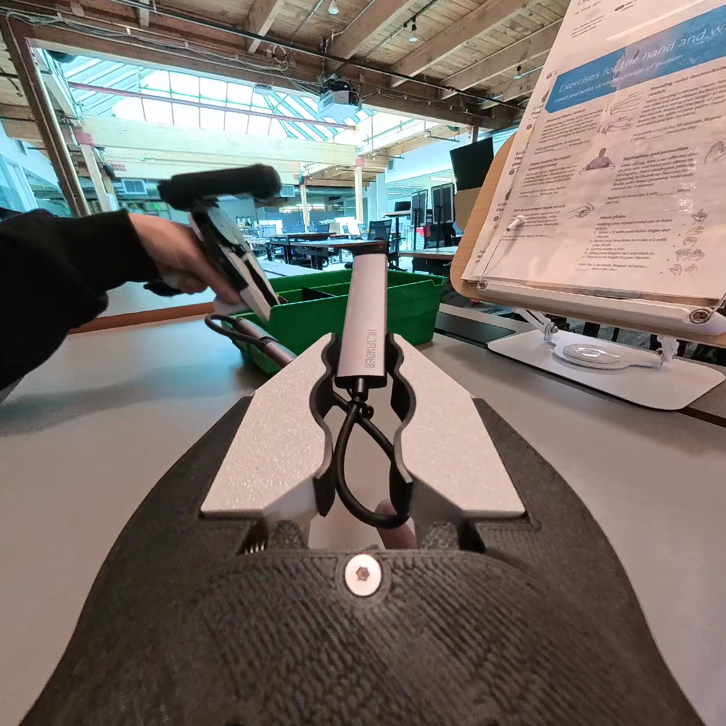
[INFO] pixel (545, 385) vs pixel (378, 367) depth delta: 23 cm.
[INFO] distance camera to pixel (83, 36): 346 cm.
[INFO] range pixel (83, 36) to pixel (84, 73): 135 cm.
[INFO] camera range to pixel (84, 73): 440 cm.
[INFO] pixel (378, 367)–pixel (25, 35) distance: 586 cm.
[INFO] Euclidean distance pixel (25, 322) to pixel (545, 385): 53 cm.
